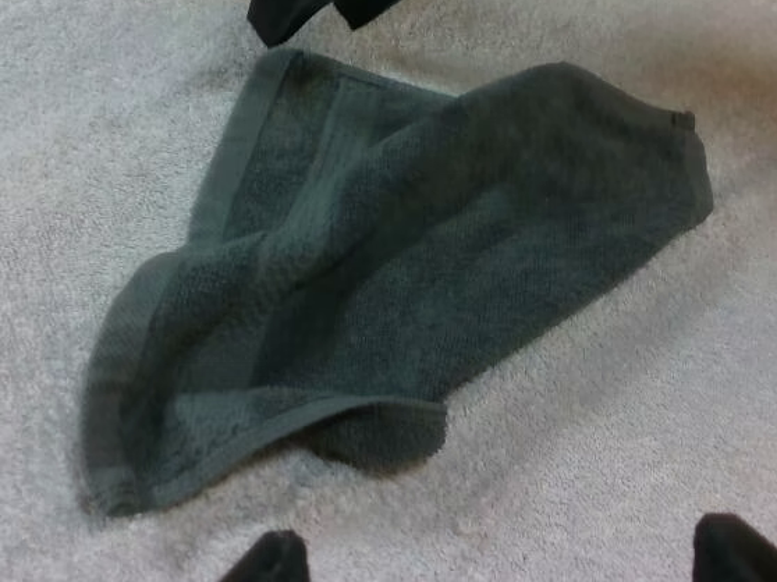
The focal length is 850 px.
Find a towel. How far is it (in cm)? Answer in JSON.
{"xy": [405, 290], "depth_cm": 38.3}
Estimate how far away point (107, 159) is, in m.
0.386
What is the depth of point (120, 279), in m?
0.356
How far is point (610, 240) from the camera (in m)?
0.426
